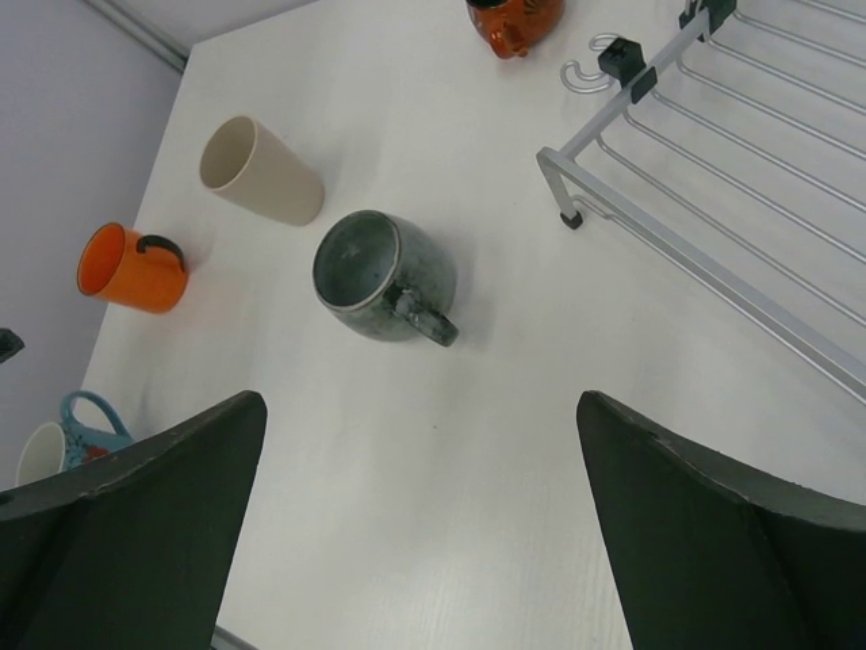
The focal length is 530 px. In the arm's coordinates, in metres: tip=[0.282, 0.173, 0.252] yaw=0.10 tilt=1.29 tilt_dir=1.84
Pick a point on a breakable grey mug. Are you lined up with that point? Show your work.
Breakable grey mug: pixel (401, 280)
Going straight down, the gripper lands at: (609, 477)
Error right in the image ≈ -0.110 m
Error up in the image ≈ 0.132 m
Image right, in the arm's axes = (cos(yaw), sin(yaw)) = (cos(0.10), sin(0.10)) = (0.995, 0.100)
Image up, in the arm's axes = (-sin(yaw), cos(yaw)) = (-0.100, 0.995)
Move = error right × image right + error up × image up = -0.110 × (0.995, 0.100) + 0.132 × (-0.100, 0.995) = (-0.123, 0.120) m
Target = tip + move = (0.282, 0.173) + (-0.123, 0.120) = (0.159, 0.293) m
Length of the move = √((-0.123)² + 0.120²) = 0.172 m
Lined up (within 0.02 m)? 0.172 ≥ 0.02, so no
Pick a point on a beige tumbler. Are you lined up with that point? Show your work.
Beige tumbler: pixel (251, 169)
Going straight down, the gripper lands at: (609, 477)
Error right in the image ≈ -0.254 m
Error up in the image ≈ 0.264 m
Image right, in the arm's axes = (cos(yaw), sin(yaw)) = (cos(0.10), sin(0.10)) = (0.995, 0.100)
Image up, in the arm's axes = (-sin(yaw), cos(yaw)) = (-0.100, 0.995)
Move = error right × image right + error up × image up = -0.254 × (0.995, 0.100) + 0.264 × (-0.100, 0.995) = (-0.279, 0.237) m
Target = tip + move = (0.282, 0.173) + (-0.279, 0.237) = (0.003, 0.410) m
Length of the move = √((-0.279)² + 0.237²) = 0.366 m
Lined up (within 0.02 m)? 0.366 ≥ 0.02, so no
